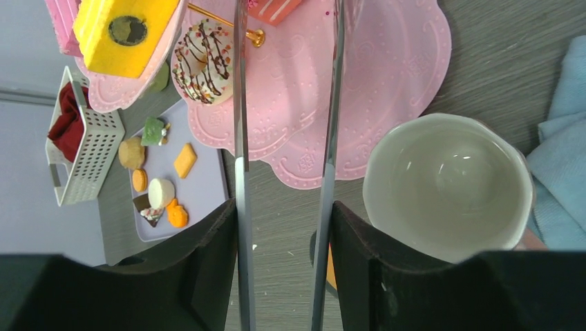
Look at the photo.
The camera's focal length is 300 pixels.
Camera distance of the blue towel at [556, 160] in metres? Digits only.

0.172

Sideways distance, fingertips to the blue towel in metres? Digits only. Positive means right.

0.159

